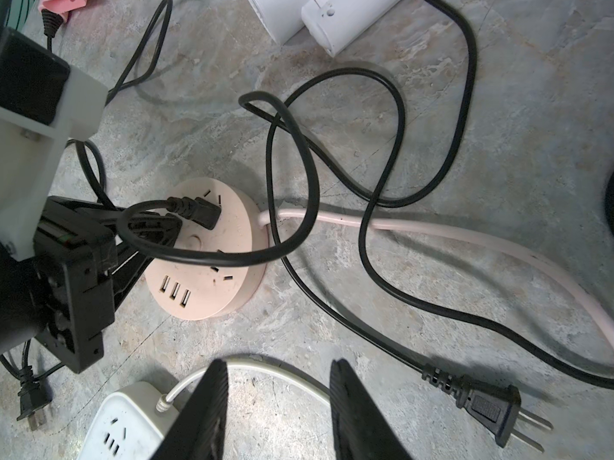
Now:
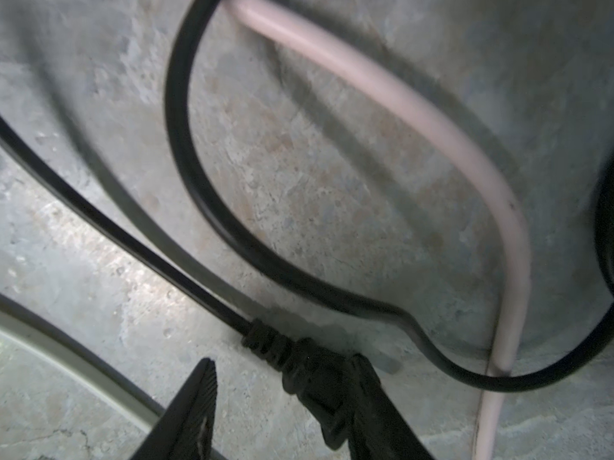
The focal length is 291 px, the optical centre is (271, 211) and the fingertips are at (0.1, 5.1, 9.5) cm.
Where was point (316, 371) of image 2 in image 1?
[471, 391]
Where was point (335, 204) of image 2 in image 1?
[445, 286]
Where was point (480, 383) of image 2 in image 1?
out of view
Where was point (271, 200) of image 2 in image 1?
[411, 293]
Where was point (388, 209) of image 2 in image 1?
[477, 281]
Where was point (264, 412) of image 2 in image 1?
[461, 442]
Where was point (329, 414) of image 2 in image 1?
[492, 422]
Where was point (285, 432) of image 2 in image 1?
out of view
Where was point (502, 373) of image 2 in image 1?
out of view
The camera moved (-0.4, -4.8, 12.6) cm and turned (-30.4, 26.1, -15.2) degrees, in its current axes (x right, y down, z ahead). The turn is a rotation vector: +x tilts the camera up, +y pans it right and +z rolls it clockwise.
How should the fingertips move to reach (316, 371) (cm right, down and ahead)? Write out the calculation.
Same point in image 1: (471, 391)
Lens distortion: small
Corrected for the turn = (471, 391) rotated by (30.4, -26.1, 15.2) degrees = (277, 224)
Parallax in y = 224 − 371 = -147 px
Pixels from centre = 224 − 211 = 13 px
Depth = (focal length × move down − pixels from centre × move ahead) / parallax = (291 × (-4.8) − 13 × 12.6) / (-147) = (-1396.8 − 163.8) / (-147) = -1560.6 / (-147) = 10.6 cm
Right of the camera ≈ 1.6 cm
Down from the camera ≈ 5.4 cm
From the fingertips = (right, down, depth) − fingertips = (1.6, 5.4, 10.6) − (0.1, 5.1, 9.5) = (1.5, 0.3, 1.1) cm
Would closing now pinch that exact spot? maybe
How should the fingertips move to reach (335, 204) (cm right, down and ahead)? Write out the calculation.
Same point in image 1: (445, 286)
Lens distortion: small, but non-square pixels can throw off triangulation
Depth by eye ≈ 9.5 cm
Right of the camera = (x − centre x) × depth / focal length = (335 − 271) × 9.5 / 291 = 2.1 cm
Down from the camera = (y − centre y) × depth / focal length = (204 − 211) × 9.5 / 291 = -0.2 cm
From the fingertips = (right, down, depth) − fingertips = (2.1, -0.2, 9.5) − (0.1, 5.1, 9.5) = (2.0, -5.3, 0.0) cm
Would closing now pinch that exact spot? no
